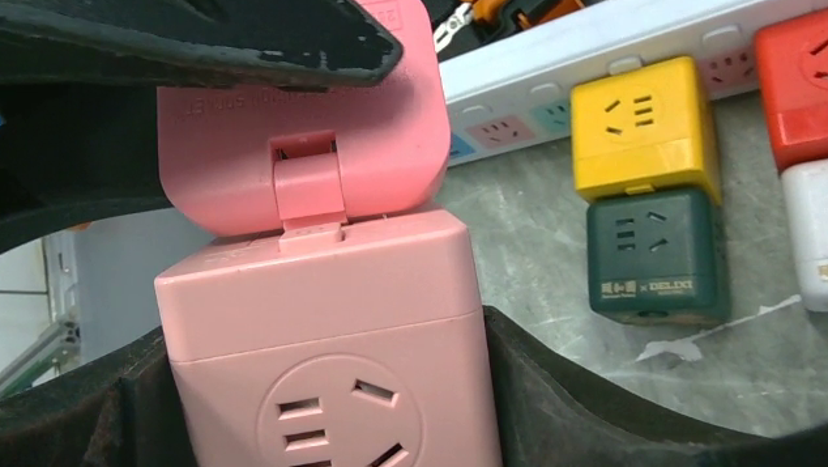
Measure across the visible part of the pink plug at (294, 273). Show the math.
Real size ~ 5.7 cm
Opposite edges: (159, 298), (469, 241)
Size in the image = sqrt((469 - 159)**2 + (298 - 241)**2) = 315 px
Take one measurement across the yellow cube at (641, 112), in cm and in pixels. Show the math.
Real size ~ 6.1 cm
Opposite edges: (639, 70), (647, 191)
Size in the image = sqrt((647 - 639)**2 + (191 - 70)**2) = 121 px
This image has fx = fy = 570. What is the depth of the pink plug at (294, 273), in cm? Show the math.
Distance = focal length * real size / size in the image = 570 * 5.7 / 315 = 10.3 cm
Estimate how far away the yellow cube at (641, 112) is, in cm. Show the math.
Distance = focal length * real size / size in the image = 570 * 6.1 / 121 = 28.7 cm
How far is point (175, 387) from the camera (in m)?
0.105
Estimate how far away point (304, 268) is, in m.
0.100
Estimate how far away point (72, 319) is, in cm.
73.6
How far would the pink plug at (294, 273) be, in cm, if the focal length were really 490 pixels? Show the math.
Distance = focal length * real size / size in the image = 490 * 5.7 / 315 = 8.9 cm
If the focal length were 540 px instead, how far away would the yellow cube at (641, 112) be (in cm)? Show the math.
Distance = focal length * real size / size in the image = 540 * 6.1 / 121 = 27.2 cm
